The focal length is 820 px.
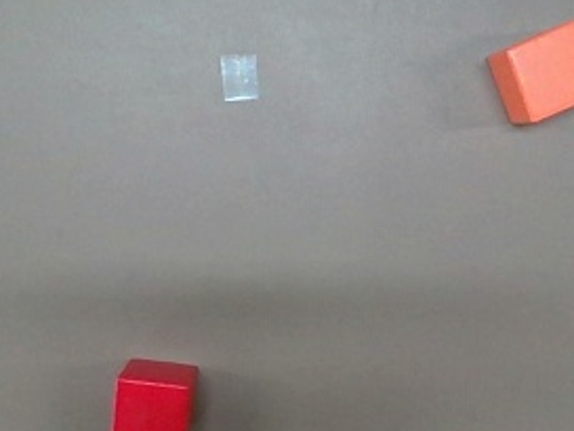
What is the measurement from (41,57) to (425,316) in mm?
321

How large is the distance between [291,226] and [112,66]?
163 mm

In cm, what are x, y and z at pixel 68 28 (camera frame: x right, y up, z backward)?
(-14.7, 12.5, -55.9)

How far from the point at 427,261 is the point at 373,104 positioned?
11.7cm

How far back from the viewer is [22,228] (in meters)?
0.572

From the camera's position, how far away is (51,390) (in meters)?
0.584

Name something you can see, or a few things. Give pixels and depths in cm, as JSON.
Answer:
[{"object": "red block", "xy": [158, 406], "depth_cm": 53.9}]

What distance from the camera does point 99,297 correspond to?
57.8cm

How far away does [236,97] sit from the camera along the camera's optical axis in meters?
0.565

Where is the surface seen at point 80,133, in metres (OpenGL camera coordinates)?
(-0.142, 0.056, -0.566)

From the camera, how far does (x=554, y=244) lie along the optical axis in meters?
0.578

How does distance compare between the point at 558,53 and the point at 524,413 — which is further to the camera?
the point at 524,413

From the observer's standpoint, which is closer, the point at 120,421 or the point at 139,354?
the point at 120,421

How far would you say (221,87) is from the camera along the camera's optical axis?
564 mm

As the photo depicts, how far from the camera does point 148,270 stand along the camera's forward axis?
1.890 ft

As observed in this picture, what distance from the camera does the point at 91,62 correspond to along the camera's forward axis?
1.842 ft

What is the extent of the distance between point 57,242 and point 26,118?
0.088 meters
